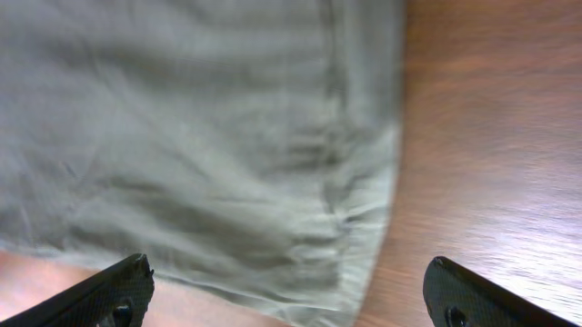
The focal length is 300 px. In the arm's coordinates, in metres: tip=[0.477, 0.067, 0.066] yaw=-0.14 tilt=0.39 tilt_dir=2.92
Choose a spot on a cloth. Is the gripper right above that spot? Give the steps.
Cloth: pixel (201, 113)
Going straight down, the gripper lands at: (341, 177)
Offset right in the image: about -0.089 m
Offset up in the image: about 0.027 m
Image right, in the arm's axes = (cos(yaw), sin(yaw)) = (cos(-0.14), sin(-0.14)) = (0.990, -0.140)
Image up, in the arm's axes = (-sin(yaw), cos(yaw)) = (0.140, 0.990)
Move = offset right * image right + offset up * image up = -0.089 * (0.990, -0.140) + 0.027 * (0.140, 0.990) = (-0.084, 0.039) m
Goal = tip + move = (0.477, 0.067) + (-0.084, 0.039) = (0.393, 0.106) m
Length of the move = sqrt((-0.084)^2 + 0.039^2) = 0.093 m
Lined up (within 0.02 m)? 0.093 >= 0.02, so no
